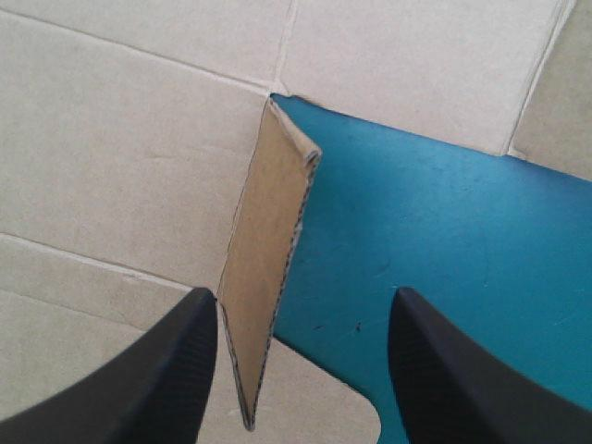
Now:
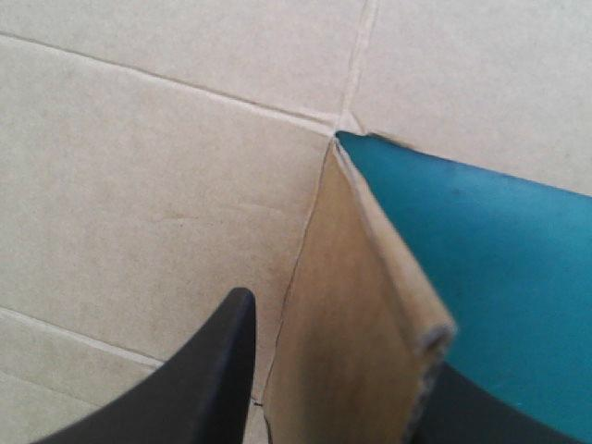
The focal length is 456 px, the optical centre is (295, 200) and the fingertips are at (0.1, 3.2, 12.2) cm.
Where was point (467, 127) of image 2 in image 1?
[355, 91]
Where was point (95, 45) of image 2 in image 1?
[97, 27]
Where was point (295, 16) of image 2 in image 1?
[243, 12]
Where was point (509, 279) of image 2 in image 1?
[383, 197]
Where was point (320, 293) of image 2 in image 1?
[258, 194]
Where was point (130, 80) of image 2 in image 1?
[123, 54]
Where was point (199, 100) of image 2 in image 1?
[173, 69]
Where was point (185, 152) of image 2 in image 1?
[162, 107]
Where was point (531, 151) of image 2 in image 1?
[395, 108]
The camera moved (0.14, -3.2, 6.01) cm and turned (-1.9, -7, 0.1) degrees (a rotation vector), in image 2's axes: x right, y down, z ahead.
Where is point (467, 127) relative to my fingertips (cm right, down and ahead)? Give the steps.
In image 1: (355, 91)
Lens distortion: small
With the camera's turn undone = (355, 91) rotated by (1.9, 7, -0.1) degrees = (413, 72)
Shift in y = 72 - 127 = -55 px
Pixels from centre = 72 - 200 = -128 px
Depth = (focal length * move down - pixels from centre * move ahead) / shift = (456 * (-3.2) - (-128) * 6.01) / (-55) = (-1459.2 - (-769.28)) / (-55) = -689.92 / (-55) = 12.5 cm
Right of the camera = (x - centre x) * depth / focal length = (467 - 295) * 12.5 / 456 = 4.7 cm
Down from the camera = (y - centre y) * depth / focal length = (127 - 200) * 12.5 / 456 = -2.0 cm
Offset = (right, down, depth) - fingertips = (4.7, -2.0, 12.5) - (0.1, 3.2, 12.2) = (4.6, -5.2, 0.3) cm
If I closed now, would that point be between the fingertips? no
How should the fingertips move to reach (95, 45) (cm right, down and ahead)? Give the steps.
In image 1: (97, 27)
Lens distortion: small
With the camera's turn undone = (97, 27) rotated by (1.9, 7, -0.1) degrees = (158, 18)
Shift in x = 158 - 95 = 63 px
Pixels from centre = 158 - 295 = -137 px
Depth = (focal length * move right - pixels from centre * move ahead) / shift = (456 * 0.14 - (-137) * 6.01) / 63 = (63.84 - (-823.37)) / 63 = 887.21 / 63 = 14.1 cm
Right of the camera = (x - centre x) * depth / focal length = (95 - 295) * 14.1 / 456 = -6.2 cm
Down from the camera = (y - centre y) * depth / focal length = (45 - 200) * 14.1 / 456 = -4.8 cm
Offset = (right, down, depth) - fingertips = (-6.2, -4.8, 14.1) - (0.1, 3.2, 12.2) = (-6.3, -8.0, 1.9) cm
If I closed now, would that point be between the fingertips? no
